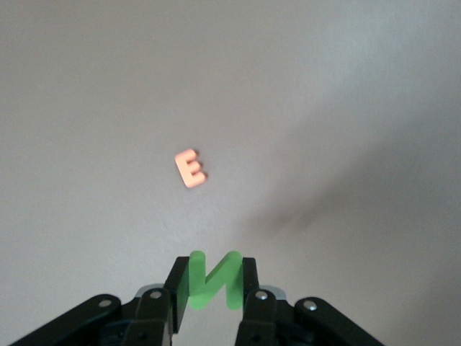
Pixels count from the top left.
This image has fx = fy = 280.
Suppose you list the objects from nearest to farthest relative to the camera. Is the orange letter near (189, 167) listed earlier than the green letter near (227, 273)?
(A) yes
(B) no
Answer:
B
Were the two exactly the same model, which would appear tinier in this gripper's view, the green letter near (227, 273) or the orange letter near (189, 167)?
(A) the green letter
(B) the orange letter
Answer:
B
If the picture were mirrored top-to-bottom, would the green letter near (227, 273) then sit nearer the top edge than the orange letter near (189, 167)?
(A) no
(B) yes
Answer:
B
